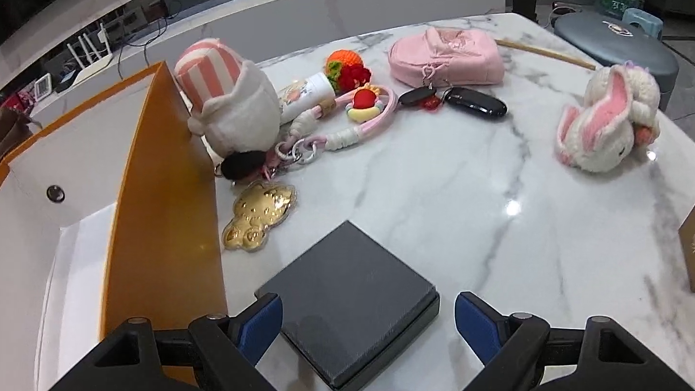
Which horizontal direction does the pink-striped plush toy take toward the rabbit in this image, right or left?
Right

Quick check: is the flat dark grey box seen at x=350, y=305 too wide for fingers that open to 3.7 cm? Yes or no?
Yes

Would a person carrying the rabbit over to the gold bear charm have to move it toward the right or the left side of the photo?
Left

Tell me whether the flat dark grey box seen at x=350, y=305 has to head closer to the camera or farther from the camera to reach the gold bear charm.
Farther

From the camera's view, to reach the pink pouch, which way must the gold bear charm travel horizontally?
Right

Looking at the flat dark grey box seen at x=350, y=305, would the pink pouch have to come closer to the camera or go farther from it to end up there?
Closer

